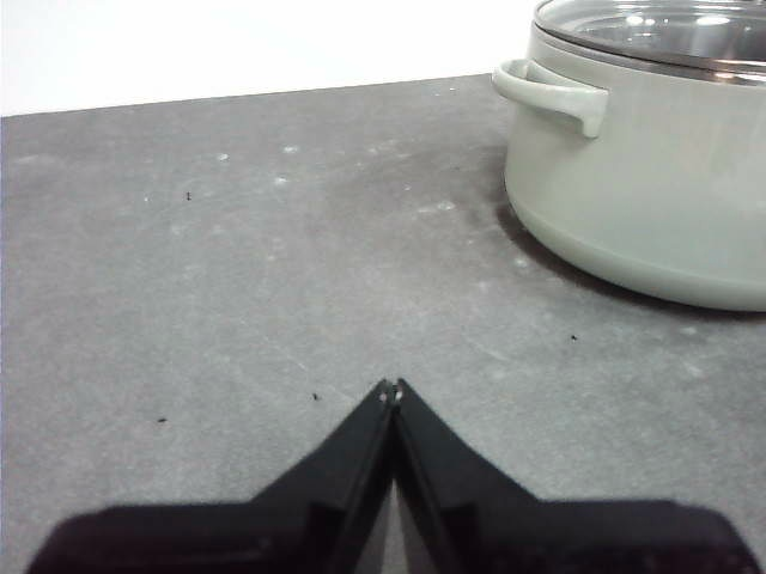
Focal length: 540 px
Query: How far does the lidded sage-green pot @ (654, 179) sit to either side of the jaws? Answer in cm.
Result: 13.1 centimetres right
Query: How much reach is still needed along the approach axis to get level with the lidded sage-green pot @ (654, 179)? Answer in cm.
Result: 16.0 centimetres
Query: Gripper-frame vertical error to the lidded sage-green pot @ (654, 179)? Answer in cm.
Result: 2.7 centimetres up
